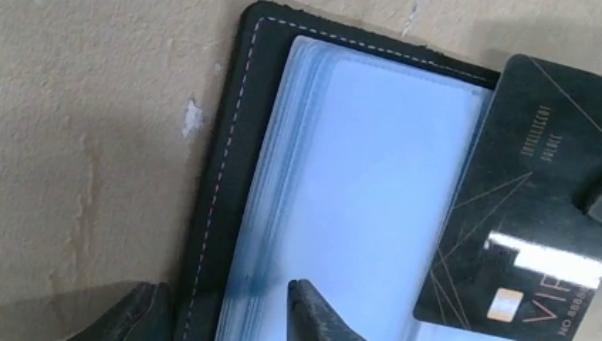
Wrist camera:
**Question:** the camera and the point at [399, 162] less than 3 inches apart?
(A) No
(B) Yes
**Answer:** A

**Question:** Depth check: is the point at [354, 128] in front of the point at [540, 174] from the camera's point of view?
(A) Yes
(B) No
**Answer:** A

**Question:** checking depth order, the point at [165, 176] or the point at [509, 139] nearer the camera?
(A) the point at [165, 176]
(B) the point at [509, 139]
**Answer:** A

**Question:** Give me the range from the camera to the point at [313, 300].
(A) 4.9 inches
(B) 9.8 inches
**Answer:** A

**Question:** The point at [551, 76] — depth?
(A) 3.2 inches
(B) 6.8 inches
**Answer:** B

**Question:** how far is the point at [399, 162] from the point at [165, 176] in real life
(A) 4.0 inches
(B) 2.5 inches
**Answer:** B

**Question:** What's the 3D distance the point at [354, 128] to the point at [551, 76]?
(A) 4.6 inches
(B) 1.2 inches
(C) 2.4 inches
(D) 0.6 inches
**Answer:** C

